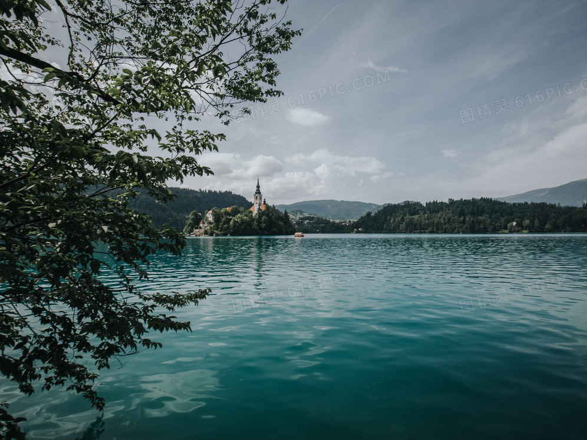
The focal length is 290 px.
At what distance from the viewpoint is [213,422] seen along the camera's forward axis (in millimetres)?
5942

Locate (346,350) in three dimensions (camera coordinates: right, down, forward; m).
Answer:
(1.74, 4.21, 9.28)

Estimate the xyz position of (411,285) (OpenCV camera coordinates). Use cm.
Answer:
(787, 436, 1897)

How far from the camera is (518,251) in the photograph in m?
44.8

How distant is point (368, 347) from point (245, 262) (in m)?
26.5

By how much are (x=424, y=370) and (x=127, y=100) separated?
362 inches

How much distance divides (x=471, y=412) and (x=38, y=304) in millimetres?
8489

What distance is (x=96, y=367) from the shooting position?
8.68m

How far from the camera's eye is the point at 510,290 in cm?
1708

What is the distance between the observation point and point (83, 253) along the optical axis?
14.1 feet

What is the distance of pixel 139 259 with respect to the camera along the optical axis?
16.3ft

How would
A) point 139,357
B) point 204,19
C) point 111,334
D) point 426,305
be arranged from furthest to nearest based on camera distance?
point 426,305
point 139,357
point 204,19
point 111,334

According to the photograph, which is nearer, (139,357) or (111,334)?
(111,334)

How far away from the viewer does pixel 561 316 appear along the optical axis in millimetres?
11970

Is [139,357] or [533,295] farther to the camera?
[533,295]

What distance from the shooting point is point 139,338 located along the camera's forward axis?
519cm

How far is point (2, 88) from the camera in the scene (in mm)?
3351

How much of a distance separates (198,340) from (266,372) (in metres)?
3.64

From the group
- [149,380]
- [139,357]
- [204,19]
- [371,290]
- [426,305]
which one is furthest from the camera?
[371,290]

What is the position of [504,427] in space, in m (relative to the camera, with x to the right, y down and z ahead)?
(4.08, 4.02, 5.45)

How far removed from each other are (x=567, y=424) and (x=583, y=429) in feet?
0.70

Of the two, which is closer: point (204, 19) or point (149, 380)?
point (204, 19)

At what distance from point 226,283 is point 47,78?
19.2 metres
